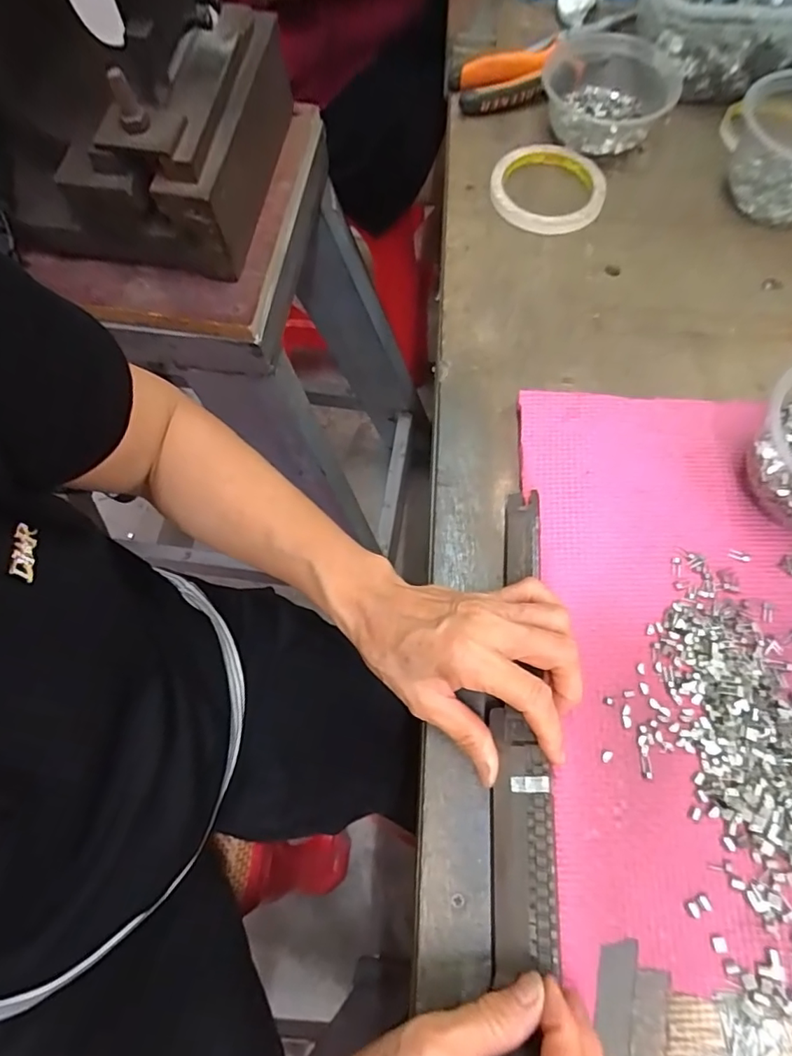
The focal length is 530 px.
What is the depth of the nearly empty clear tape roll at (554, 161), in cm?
46.2
